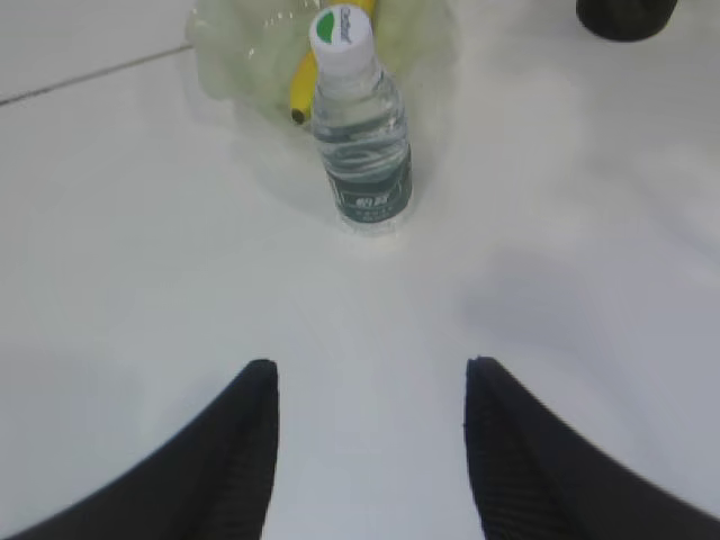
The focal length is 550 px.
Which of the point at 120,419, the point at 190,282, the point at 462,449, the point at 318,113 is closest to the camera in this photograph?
the point at 318,113

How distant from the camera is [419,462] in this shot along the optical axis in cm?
35.3

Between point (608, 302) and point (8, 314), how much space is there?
1.482ft

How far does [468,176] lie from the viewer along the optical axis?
1.446ft

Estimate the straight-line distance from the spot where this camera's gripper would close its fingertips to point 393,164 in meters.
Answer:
0.247

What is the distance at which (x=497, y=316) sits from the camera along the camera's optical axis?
0.388 m

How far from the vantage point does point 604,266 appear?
39.5 centimetres

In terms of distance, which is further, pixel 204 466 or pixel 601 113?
pixel 601 113

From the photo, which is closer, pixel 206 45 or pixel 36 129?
pixel 206 45

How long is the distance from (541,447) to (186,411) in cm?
34.8

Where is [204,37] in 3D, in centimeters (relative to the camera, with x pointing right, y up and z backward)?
(-13.1, 17.9, -46.7)

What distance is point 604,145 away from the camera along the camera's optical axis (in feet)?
1.434

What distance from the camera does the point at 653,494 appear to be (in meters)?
0.071

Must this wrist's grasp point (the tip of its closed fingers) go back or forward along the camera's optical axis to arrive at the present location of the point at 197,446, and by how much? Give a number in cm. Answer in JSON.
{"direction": "back", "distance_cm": 3.8}

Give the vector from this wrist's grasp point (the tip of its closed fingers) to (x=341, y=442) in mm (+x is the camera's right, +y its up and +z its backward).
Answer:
(-15, -94, -244)

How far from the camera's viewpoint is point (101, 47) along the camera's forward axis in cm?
55.6

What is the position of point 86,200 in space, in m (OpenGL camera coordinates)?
(-0.235, 0.044, -0.477)

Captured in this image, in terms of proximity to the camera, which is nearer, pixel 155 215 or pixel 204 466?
pixel 204 466

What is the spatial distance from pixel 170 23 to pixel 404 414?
0.445 m

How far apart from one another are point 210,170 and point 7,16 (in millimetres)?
331

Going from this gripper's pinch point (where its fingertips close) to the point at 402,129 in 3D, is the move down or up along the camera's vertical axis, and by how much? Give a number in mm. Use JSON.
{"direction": "up", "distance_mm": 106}

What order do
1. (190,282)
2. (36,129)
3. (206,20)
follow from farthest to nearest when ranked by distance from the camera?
(36,129)
(206,20)
(190,282)

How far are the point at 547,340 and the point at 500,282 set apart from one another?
0.051 metres

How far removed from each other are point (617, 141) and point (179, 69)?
39.4 cm

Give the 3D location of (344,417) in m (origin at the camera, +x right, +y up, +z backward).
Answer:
(-0.011, -0.111, -0.371)

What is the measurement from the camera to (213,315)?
1.363 ft

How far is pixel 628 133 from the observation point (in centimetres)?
44.0
